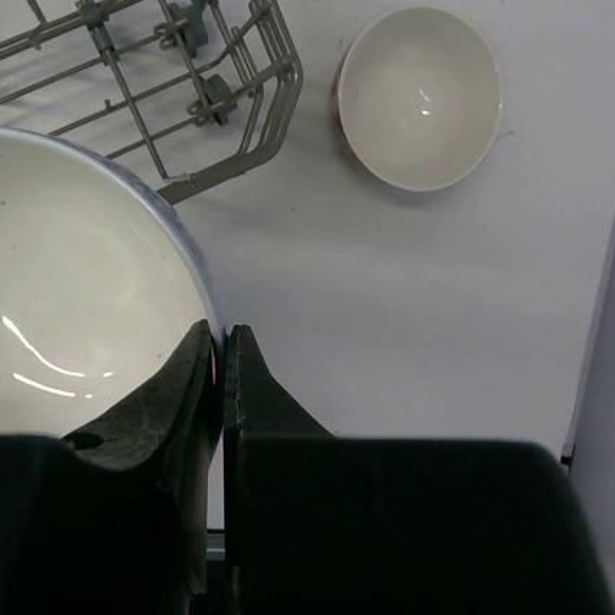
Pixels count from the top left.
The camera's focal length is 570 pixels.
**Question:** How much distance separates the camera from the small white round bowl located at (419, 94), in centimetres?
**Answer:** 40 centimetres.

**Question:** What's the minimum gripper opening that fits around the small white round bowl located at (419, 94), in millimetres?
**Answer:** Looks like 109 millimetres.

